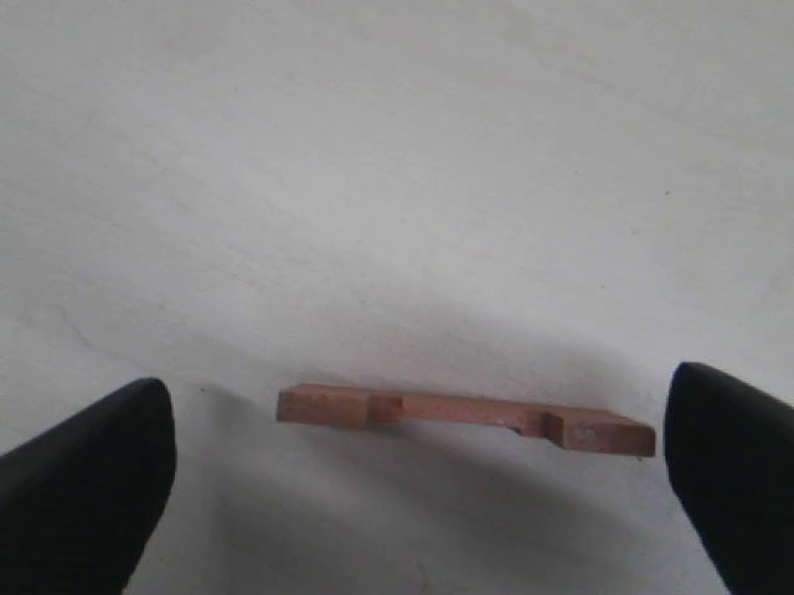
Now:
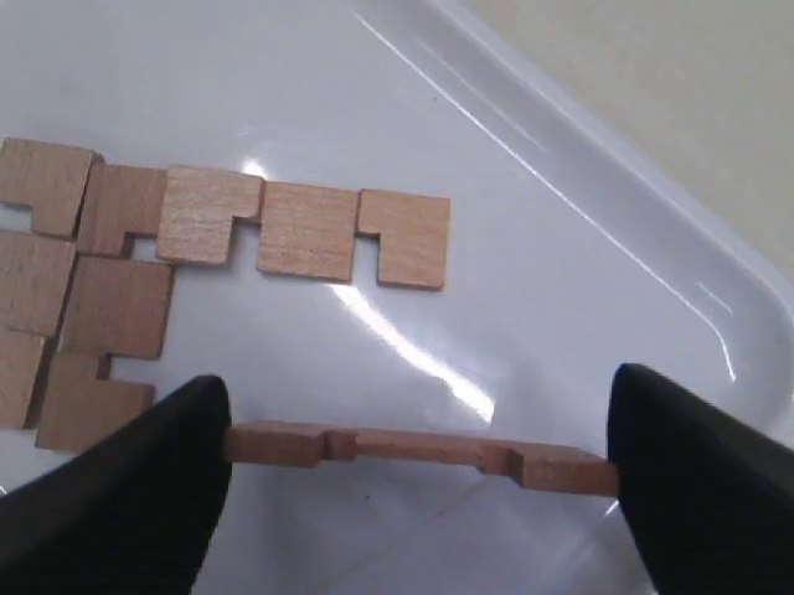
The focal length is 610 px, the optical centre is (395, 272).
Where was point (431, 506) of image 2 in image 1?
out of view
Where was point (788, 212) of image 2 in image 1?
out of view
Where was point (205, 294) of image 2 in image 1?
out of view
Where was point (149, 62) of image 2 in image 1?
out of view
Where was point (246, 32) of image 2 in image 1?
out of view
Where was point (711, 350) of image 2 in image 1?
out of view
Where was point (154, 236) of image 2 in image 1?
out of view
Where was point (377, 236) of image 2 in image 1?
out of view
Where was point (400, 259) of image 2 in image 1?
out of view
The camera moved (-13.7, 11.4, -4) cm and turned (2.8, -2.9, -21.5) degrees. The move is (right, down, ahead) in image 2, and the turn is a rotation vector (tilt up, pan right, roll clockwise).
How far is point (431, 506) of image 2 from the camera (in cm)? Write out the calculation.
Same point in image 1: out of view, so can't triangulate
Depth ~ 16.1 cm
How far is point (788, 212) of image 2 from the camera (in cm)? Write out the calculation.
Same point in image 1: out of view, so can't triangulate
Depth ~ 17.6 cm
